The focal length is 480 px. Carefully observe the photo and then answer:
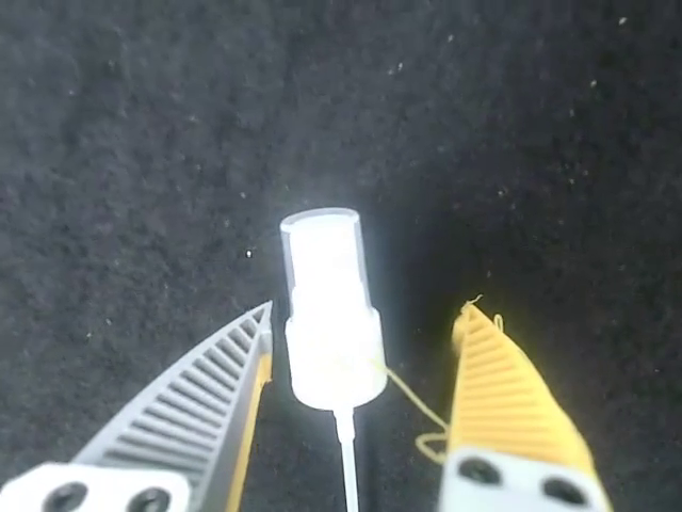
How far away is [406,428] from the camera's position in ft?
0.44

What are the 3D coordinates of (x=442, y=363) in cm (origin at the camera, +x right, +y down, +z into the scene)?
(3.0, 2.9, 12.6)

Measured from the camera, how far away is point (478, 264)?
0.379 feet

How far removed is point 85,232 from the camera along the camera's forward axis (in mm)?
114

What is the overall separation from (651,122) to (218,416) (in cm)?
10.8

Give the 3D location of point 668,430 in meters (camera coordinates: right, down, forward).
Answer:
(0.093, 0.049, 0.132)

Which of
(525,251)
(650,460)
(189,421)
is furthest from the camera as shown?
(650,460)

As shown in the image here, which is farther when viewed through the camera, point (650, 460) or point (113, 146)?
point (650, 460)

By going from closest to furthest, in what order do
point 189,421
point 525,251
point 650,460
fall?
point 189,421 → point 525,251 → point 650,460

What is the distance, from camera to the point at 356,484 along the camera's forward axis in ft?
0.47

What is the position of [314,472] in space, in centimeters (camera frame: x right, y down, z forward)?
(-0.4, 6.4, 13.9)

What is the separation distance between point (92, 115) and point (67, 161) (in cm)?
1.2

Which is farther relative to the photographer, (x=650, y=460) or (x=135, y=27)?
(x=650, y=460)

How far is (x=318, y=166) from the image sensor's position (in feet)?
0.36

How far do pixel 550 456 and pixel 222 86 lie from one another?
93 mm

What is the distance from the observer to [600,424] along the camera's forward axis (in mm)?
131

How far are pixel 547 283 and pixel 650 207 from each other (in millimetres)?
28

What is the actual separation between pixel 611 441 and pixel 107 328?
0.14 m

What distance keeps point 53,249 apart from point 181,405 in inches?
2.10

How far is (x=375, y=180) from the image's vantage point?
4.30 inches

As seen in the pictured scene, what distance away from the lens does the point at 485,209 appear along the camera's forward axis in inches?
4.37

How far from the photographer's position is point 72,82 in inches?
4.03

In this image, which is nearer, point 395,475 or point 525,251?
point 525,251
